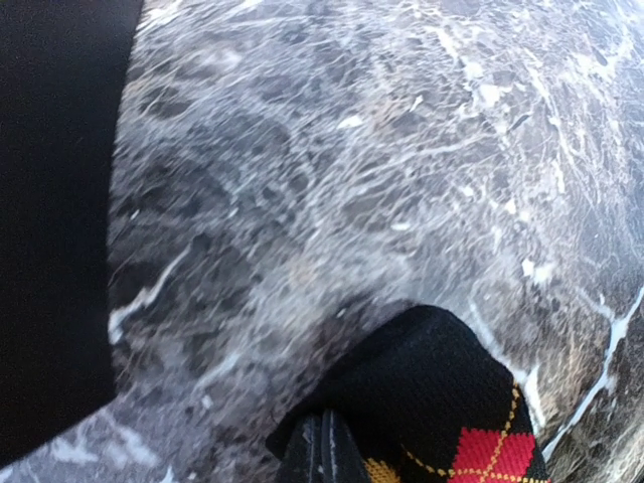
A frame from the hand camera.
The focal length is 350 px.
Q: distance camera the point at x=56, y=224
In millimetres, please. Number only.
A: 69
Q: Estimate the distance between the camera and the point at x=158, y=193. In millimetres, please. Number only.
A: 104
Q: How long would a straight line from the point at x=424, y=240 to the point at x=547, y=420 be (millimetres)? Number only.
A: 98
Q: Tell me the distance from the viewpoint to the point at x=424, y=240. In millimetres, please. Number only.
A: 113
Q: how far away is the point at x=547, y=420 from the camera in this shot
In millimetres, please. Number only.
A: 110
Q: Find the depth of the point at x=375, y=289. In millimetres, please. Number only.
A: 109
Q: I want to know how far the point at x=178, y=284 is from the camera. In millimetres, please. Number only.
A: 101
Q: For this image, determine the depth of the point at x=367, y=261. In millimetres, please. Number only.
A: 110
